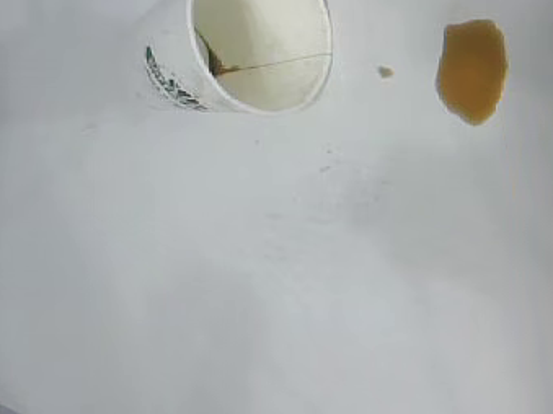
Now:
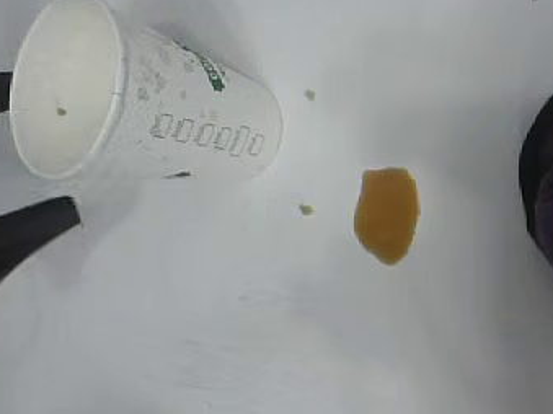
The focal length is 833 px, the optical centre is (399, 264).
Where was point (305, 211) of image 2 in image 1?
[384, 73]
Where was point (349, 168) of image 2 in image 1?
[431, 27]
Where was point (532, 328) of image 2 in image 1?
out of view
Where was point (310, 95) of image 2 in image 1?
out of view
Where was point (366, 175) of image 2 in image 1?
[447, 30]
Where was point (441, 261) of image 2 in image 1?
[531, 118]
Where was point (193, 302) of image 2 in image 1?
[274, 176]
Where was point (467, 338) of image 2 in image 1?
out of view
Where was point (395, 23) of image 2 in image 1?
out of view
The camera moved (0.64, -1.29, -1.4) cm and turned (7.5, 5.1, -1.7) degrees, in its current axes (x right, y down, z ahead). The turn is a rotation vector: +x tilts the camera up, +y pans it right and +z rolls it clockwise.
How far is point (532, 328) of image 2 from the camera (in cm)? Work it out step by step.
Same point in image 1: out of view, so can't triangulate
Estimated depth ~ 36.9 cm
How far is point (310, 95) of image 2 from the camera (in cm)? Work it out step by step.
Same point in image 1: out of view, so can't triangulate
Estimated depth ~ 45.6 cm
